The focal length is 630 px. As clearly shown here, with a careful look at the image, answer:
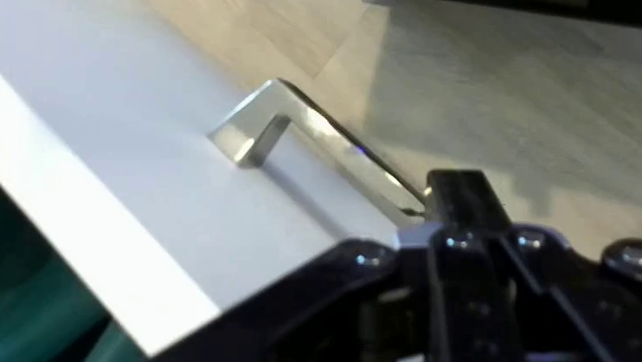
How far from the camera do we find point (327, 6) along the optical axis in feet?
3.350

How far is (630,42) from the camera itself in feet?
2.824

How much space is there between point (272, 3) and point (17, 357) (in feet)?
3.068

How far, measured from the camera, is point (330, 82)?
1024mm

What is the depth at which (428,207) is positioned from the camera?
15.4 centimetres

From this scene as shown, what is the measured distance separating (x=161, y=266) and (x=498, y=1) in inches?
31.94

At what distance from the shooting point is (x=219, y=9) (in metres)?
1.092

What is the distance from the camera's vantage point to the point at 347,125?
1.016 meters

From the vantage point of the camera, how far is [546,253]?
0.123 meters

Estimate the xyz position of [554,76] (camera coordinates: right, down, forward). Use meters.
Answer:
(0.336, -0.150, 0.898)

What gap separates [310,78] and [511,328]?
0.963 meters

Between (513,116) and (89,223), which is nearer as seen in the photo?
(89,223)

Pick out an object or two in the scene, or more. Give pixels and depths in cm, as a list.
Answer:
- handle (353, 156): 20.1 cm

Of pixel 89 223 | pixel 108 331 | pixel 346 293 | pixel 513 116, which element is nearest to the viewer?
pixel 346 293

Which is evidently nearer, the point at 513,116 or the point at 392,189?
the point at 392,189

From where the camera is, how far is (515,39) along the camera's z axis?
3.002 feet

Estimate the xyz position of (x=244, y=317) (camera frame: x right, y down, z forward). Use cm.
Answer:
(-1.2, 2.2, 10.4)
